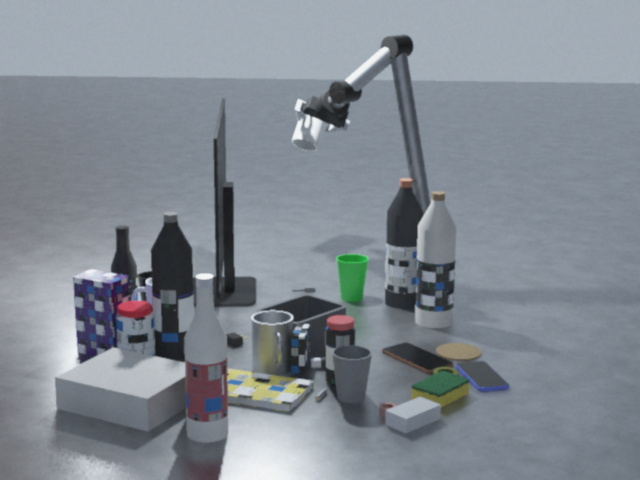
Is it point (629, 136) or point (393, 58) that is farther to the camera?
point (629, 136)

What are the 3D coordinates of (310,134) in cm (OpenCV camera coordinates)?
(-2.5, -28.3, 309.3)

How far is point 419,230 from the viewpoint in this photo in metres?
2.64

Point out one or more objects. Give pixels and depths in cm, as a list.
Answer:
- bottle [206, 369]: 204.1 cm
- mug [308, 133]: 309.2 cm

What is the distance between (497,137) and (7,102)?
254.3 centimetres

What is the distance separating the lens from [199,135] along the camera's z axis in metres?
5.04

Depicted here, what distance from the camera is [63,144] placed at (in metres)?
4.82

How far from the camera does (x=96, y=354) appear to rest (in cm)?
248.0

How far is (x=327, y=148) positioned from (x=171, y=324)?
95.23 inches

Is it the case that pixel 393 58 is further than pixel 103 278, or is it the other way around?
pixel 393 58

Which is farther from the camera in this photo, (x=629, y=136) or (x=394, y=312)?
(x=629, y=136)

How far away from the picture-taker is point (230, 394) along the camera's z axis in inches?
88.56

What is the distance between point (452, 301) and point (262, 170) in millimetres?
1793

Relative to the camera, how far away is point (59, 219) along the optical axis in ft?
11.86

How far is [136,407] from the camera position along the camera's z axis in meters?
2.12

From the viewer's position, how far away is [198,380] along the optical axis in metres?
2.05

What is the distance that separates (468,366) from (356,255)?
56.4 cm

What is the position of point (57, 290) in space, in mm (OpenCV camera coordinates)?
(-665, 128, 2923)
